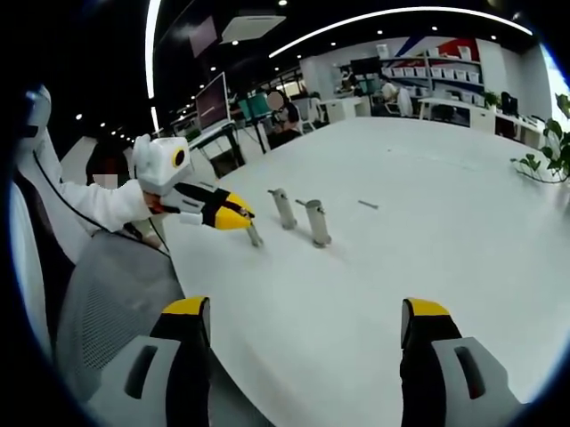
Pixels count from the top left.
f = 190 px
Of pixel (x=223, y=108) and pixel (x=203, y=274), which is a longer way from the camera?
pixel (x=223, y=108)

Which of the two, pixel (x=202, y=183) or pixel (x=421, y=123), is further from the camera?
pixel (x=421, y=123)

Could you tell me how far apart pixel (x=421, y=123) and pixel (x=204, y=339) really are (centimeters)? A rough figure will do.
105 cm

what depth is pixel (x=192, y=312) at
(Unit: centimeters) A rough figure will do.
8 cm

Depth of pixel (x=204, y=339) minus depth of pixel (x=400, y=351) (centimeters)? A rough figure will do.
-5 cm

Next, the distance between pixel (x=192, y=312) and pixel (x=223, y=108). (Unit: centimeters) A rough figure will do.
84 cm

